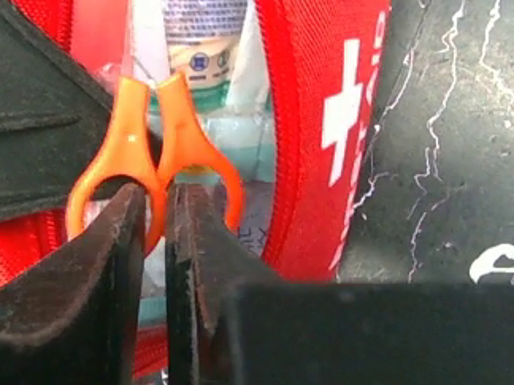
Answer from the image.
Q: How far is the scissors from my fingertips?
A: Approx. 1.2 cm
